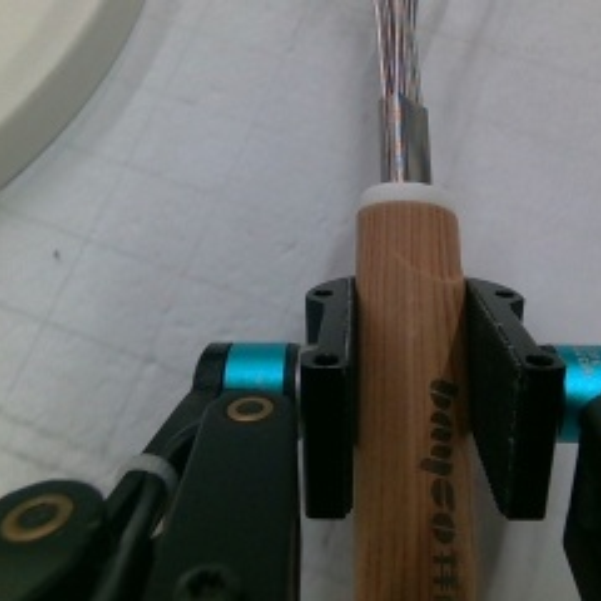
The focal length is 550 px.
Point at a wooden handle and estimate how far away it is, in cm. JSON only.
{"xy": [414, 544], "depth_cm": 7.3}
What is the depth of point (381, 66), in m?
0.127
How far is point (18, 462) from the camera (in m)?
0.108
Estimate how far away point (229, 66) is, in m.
0.133
